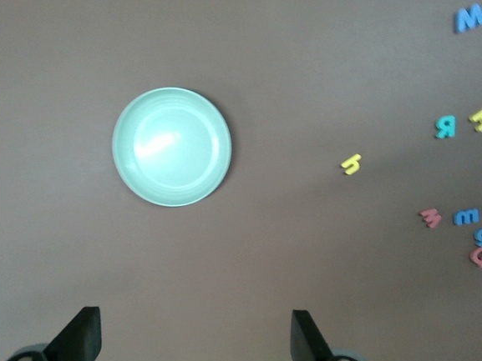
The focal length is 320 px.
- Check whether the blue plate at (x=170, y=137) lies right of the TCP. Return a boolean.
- False
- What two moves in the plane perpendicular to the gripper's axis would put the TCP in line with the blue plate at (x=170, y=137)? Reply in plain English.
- To center the blue plate at (x=170, y=137) on the tool axis, the gripper moves 71 mm left and 141 mm up.
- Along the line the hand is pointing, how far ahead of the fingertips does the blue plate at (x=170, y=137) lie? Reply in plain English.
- The along-axis distance from the fingertips to the blue plate at (x=170, y=137) works out to 412 mm.
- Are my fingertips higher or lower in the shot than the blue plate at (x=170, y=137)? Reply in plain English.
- The fingertips are lower in the shot.
